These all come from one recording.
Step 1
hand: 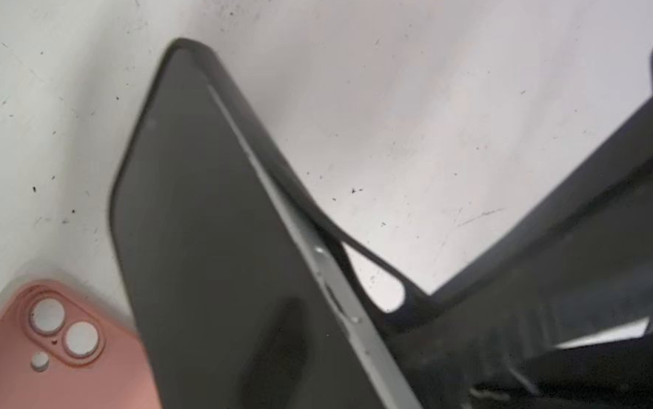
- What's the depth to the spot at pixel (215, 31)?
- Roughly 9.9 inches.
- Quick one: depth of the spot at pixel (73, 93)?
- Roughly 9.1 inches.
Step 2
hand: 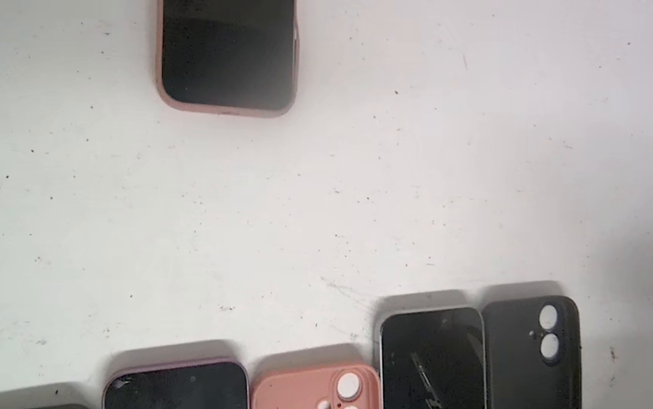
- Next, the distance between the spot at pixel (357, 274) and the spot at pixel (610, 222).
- Roughly 8.0 inches.
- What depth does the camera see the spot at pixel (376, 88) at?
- Roughly 12.0 inches.
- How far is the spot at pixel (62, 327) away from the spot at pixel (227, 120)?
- Roughly 5.0 inches.
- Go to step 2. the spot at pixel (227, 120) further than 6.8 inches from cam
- Yes.
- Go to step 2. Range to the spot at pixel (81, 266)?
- Roughly 9.3 inches.
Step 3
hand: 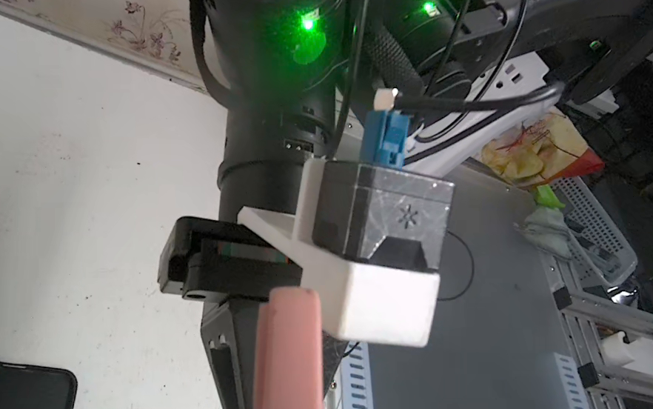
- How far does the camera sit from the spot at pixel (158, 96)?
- Roughly 25.6 inches.
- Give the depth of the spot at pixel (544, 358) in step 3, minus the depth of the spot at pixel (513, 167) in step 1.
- 18.3 inches.
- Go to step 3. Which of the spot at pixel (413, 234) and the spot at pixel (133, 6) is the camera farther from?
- The spot at pixel (133, 6).
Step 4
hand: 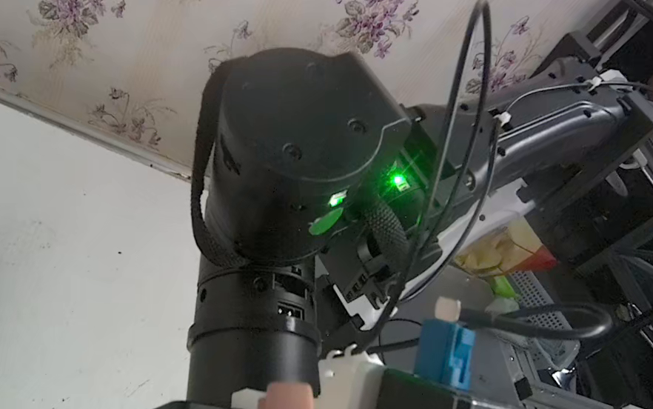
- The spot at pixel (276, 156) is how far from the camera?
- Roughly 6.9 inches.
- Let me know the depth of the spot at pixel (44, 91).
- Roughly 26.9 inches.
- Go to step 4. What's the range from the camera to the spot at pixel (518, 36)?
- Roughly 27.8 inches.
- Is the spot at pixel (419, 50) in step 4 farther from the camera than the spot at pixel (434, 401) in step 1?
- Yes.
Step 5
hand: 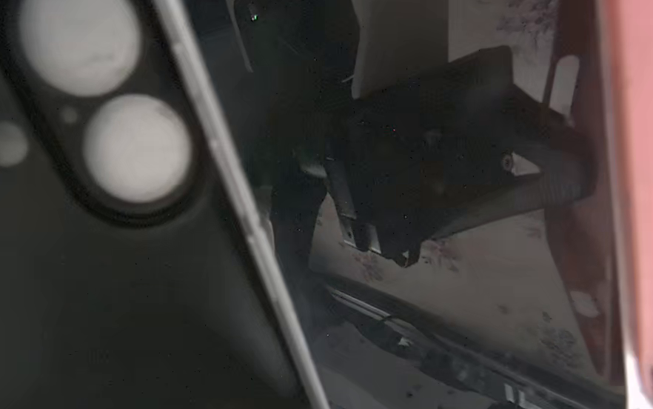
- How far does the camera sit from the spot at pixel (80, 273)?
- Roughly 3.1 inches.
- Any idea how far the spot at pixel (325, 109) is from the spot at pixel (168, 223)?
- Roughly 1.3 inches.
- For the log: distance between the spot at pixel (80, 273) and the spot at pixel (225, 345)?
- Roughly 1.1 inches.
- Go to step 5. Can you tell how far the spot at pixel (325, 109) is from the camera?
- Roughly 3.3 inches.
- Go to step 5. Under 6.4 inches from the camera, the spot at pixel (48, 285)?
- Yes.
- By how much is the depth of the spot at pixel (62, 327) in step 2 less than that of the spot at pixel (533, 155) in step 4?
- 4.6 inches.
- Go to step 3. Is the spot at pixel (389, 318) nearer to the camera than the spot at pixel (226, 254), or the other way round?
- The spot at pixel (389, 318).
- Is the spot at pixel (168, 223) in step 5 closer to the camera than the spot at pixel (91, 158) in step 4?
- Yes.
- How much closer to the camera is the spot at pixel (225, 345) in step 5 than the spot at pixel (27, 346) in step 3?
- 12.9 inches.
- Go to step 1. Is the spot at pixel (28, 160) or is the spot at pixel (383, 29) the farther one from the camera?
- The spot at pixel (383, 29).
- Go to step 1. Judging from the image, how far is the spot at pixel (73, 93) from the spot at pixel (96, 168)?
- Roughly 1.4 inches.
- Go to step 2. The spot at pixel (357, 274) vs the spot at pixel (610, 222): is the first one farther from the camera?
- No.
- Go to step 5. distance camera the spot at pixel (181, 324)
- Roughly 3.4 inches.
